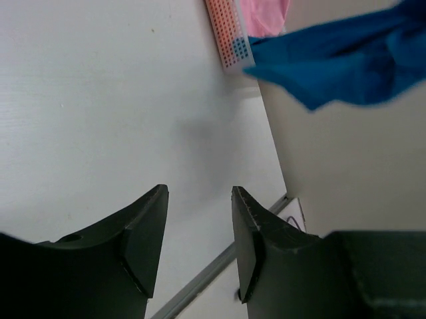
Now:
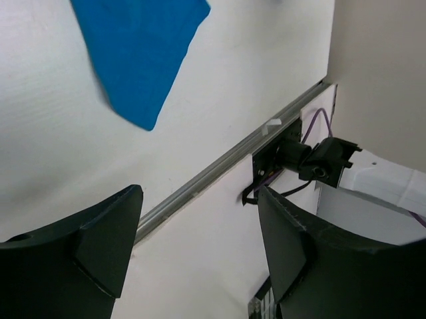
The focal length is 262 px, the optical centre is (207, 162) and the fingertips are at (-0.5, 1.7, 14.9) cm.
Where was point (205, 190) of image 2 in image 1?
[205, 290]
